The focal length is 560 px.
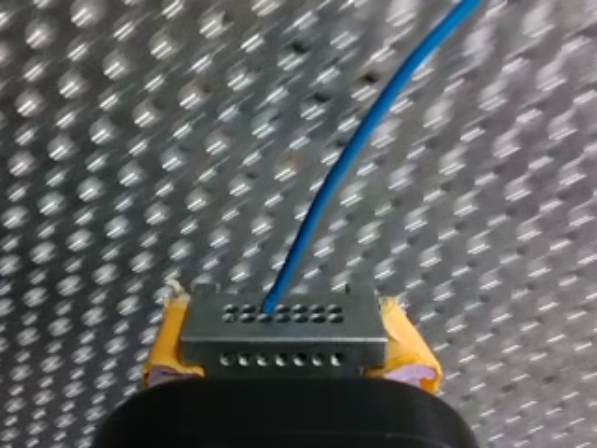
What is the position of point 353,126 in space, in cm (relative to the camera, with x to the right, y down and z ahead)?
(2.0, -3.7, 21.2)

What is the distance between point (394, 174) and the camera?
221mm

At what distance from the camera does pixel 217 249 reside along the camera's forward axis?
0.243 meters

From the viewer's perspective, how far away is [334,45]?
7.77 inches

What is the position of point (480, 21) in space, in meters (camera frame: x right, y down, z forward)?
(0.060, -0.067, 0.192)

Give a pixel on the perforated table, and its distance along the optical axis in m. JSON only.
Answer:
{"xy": [15, 187], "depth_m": 0.231}

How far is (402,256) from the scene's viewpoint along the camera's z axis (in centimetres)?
24.1

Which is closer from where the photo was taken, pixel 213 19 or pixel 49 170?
pixel 213 19

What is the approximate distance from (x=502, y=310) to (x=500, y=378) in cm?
4.2

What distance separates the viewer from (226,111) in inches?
8.29

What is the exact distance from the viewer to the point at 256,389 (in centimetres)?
8.4

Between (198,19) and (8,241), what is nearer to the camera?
(198,19)

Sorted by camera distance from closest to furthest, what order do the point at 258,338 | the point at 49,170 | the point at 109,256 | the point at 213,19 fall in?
the point at 258,338, the point at 213,19, the point at 49,170, the point at 109,256

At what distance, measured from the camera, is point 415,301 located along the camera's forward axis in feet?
0.831

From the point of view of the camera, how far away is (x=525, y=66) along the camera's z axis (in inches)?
7.83

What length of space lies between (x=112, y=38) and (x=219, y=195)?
2.76 inches

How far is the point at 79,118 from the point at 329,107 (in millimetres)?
96

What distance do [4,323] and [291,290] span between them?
145 mm

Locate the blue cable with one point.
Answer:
(338, 163)
